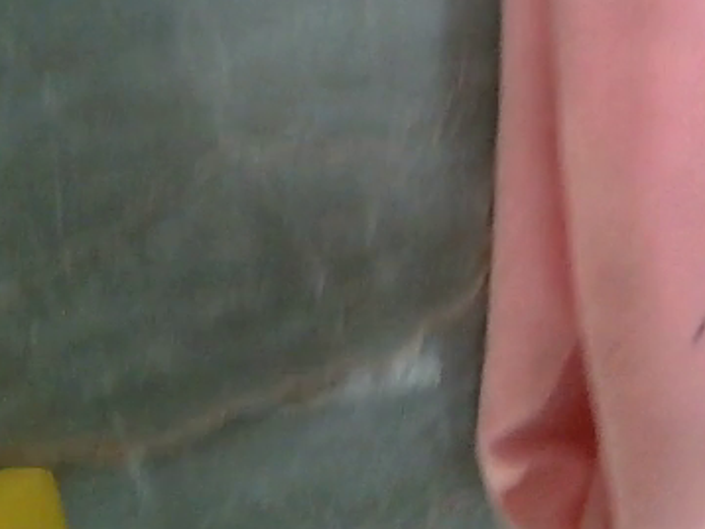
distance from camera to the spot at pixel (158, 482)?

11.3cm

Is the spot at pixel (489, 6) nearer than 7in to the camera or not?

yes

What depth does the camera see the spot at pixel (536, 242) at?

11.7cm

